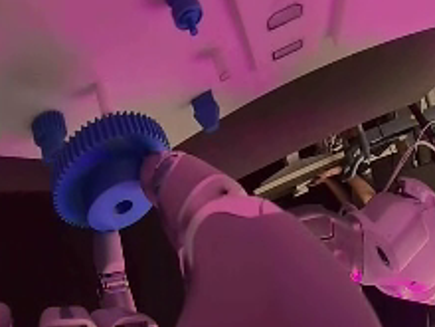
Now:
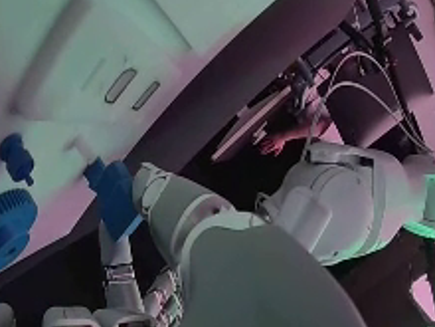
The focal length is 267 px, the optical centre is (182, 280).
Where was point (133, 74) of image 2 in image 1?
[298, 15]
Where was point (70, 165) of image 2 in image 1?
[195, 75]
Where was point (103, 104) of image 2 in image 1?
[266, 23]
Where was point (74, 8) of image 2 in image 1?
out of view
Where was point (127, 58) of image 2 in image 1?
out of view
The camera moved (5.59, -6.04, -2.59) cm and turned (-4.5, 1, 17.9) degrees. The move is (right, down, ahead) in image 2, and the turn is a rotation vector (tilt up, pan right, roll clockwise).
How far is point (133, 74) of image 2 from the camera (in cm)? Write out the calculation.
Same point in image 1: (298, 15)
Lens distortion: too large to triangulate
Depth by eye: about 14.5 cm
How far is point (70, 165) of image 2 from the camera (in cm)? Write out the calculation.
Same point in image 1: (195, 75)
Lens distortion: too large to triangulate
Depth by eye: about 19.5 cm
